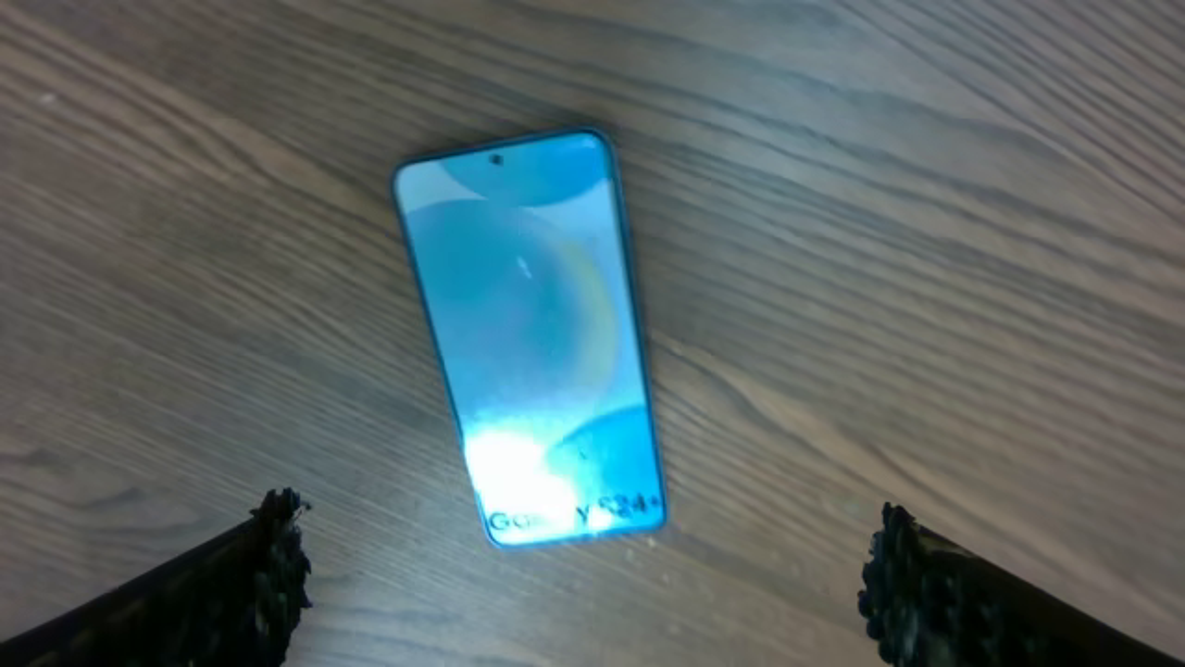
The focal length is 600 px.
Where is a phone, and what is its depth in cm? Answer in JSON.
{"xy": [511, 212], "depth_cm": 20.2}
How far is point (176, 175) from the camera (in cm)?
20.9
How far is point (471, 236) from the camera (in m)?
0.205
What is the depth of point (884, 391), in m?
0.232
